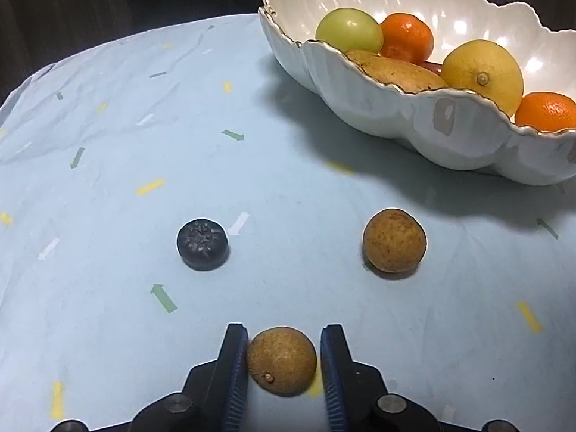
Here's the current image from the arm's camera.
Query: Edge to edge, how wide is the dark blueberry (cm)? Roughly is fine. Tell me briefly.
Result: Best guess: 2 cm.
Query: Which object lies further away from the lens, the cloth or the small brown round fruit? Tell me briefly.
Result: The cloth is farther.
